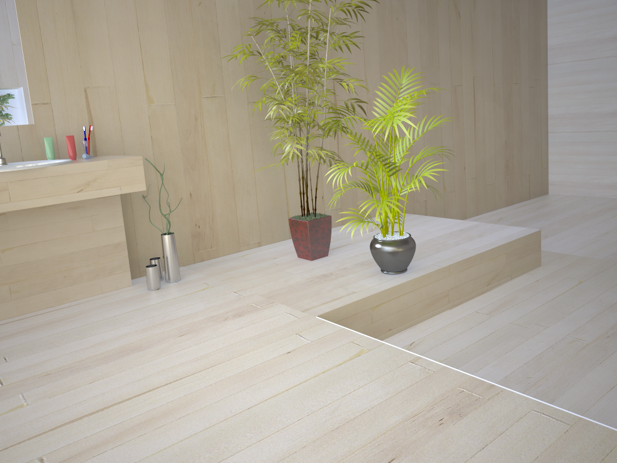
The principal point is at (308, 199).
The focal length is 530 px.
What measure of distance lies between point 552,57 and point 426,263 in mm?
4291

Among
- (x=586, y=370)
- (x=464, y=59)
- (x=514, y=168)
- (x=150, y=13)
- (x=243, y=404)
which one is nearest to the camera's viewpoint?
(x=243, y=404)

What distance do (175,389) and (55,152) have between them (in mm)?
1703

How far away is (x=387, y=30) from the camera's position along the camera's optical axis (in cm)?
455

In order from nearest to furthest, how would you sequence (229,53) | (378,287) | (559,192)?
1. (378,287)
2. (229,53)
3. (559,192)

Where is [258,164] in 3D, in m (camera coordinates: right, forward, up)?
(-0.36, 3.82, 0.25)

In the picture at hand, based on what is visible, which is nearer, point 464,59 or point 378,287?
point 378,287

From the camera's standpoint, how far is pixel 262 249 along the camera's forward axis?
12.5ft

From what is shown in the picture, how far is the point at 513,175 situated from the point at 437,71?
68.4 inches

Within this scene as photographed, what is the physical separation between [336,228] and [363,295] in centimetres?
164

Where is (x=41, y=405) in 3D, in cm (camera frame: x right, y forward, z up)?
(-92, 184, -71)

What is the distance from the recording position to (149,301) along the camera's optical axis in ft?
9.38

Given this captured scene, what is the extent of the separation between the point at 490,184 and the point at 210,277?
11.9ft

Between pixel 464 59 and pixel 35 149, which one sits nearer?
pixel 35 149

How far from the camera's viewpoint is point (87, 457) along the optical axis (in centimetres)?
153

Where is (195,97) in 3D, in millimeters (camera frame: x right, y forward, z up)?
(-735, 3470, 664)

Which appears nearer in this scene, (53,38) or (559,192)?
(53,38)

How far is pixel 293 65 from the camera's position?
11.1ft

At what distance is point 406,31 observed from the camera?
4.70m

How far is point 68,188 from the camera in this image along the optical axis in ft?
8.24

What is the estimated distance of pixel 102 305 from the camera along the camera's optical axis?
285 centimetres

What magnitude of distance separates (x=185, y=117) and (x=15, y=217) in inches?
46.2

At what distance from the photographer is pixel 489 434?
1.49 meters
